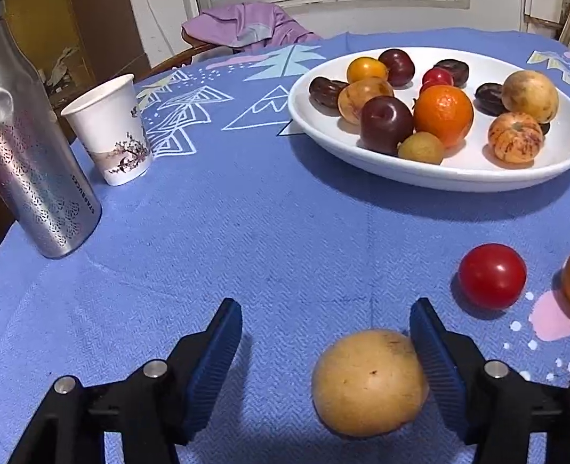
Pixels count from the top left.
Operator: closer one? the point at x=473, y=306 / the point at x=209, y=381
Answer in JSON.
Robot: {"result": "point at x=209, y=381"}
Operator: Between the tan fruit at x=369, y=382 and the point at x=473, y=306, how far is it? [centimetres] Answer in JSON.
Robot: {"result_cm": 7.7}
Operator: I want to know how far the point at x=180, y=18 is from the camera. [centimetres] Answer in JSON.
Robot: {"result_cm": 109.4}
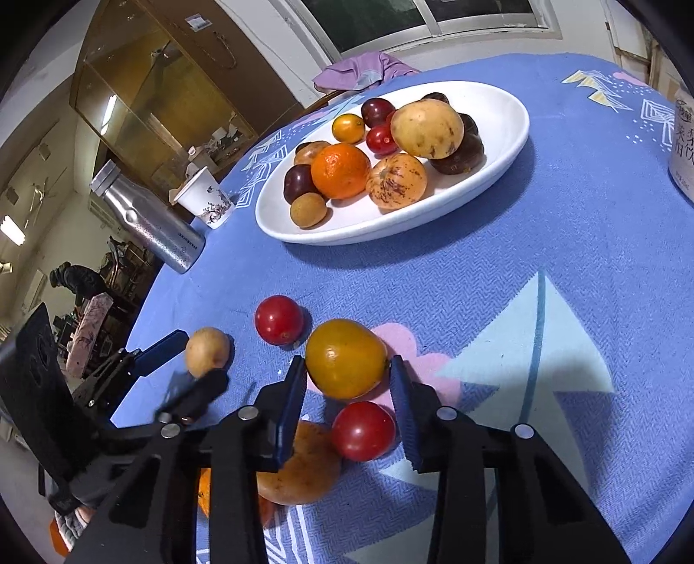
Operator: closer one? the table at x=498, y=278 / the point at x=504, y=415
Answer in JSON.
Robot: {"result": "point at x=504, y=415"}
Operator: Between the table at x=498, y=278 and the point at x=318, y=496, how far is it? [centimetres] Answer in JSON.
Robot: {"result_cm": 13.7}
Operator: I want to know how far the point at x=400, y=177 is from the camera. [centimetres] Answer in JSON.
Robot: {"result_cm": 14.4}
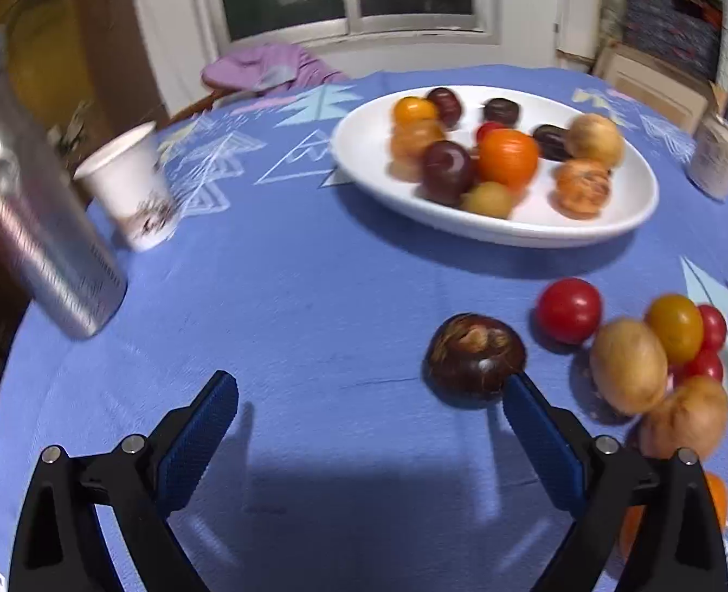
Operator: closer one? the red tomato at x=569, y=310 / the paper cup at x=129, y=191
Answer in JSON.
Robot: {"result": "red tomato"}
Operator: Between the dark brown fruit at x=474, y=354 and the red tomato at x=569, y=310, how far is it? [centimetres] Answer in JSON.
Robot: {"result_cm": 5.0}
Operator: I want to know how far the point at x=162, y=114 is from the camera. [centimetres] Answer in JSON.
Robot: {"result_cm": 99.4}
